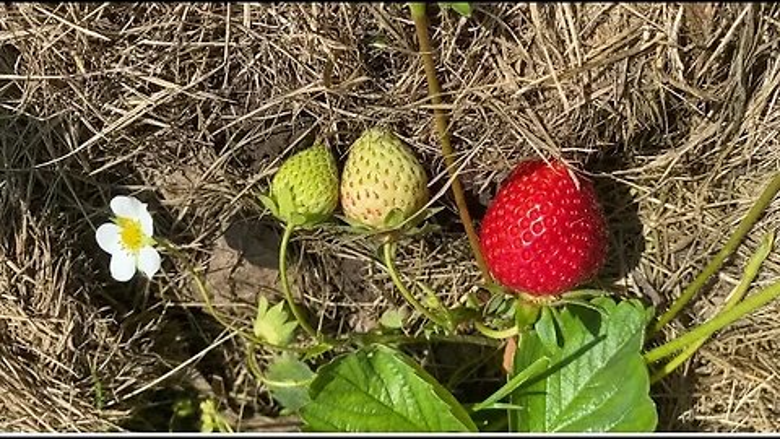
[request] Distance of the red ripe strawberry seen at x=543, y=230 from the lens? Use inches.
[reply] The depth is 18 inches.
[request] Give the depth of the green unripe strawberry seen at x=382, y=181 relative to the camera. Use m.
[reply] Around 0.46 metres.
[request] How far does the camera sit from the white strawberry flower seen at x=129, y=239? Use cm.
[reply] It's about 48 centimetres away.
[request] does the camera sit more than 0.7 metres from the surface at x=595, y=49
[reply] No
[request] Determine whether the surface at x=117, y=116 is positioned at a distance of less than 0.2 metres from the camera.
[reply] No
